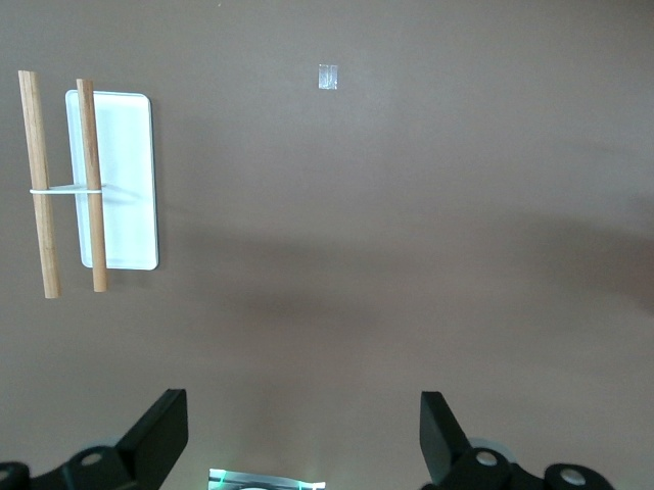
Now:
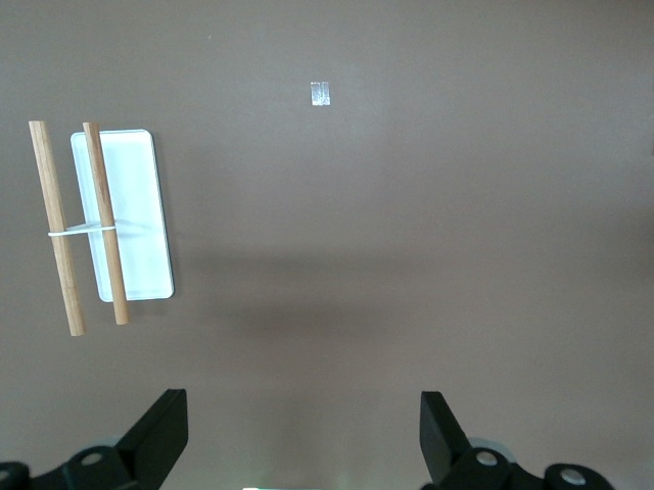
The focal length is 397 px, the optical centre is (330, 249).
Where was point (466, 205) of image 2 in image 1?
[465, 208]
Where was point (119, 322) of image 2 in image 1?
[96, 289]
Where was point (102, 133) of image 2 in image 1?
[98, 93]
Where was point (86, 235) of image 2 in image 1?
[73, 196]
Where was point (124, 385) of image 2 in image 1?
[99, 353]
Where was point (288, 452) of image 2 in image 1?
[258, 438]
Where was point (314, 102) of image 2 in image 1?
[320, 85]
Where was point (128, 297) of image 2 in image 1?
[108, 265]
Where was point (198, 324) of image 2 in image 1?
[180, 299]
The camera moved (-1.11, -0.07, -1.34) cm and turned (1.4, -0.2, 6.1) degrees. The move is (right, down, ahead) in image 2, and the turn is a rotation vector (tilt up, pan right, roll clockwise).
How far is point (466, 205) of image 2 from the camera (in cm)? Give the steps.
Same point in image 1: (465, 208)
Lens distortion: small
Without the rotation = (465, 208) rotated by (-1.4, 0.2, -6.1) degrees = (462, 204)
Parallax in x = 462 − 466 = -4 px, too small to triangulate
Estimated depth ≈ 58.7 cm
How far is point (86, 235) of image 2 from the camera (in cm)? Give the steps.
Same point in image 1: (73, 196)
Lens distortion: small
Without the rotation = (73, 196) rotated by (-1.4, 0.2, -6.1) degrees = (72, 233)
Parallax in x = 72 − 86 = -14 px
Pixels from centre = 72 − 330 = -258 px
Depth = (focal length × move right − pixels from centre × move ahead) ÷ parallax = (397 × (-1.11) − (-258) × (-1.34)) ÷ (-14) = (-440.67 − 345.72) ÷ (-14) = -786.39 ÷ (-14) = 56.2 cm
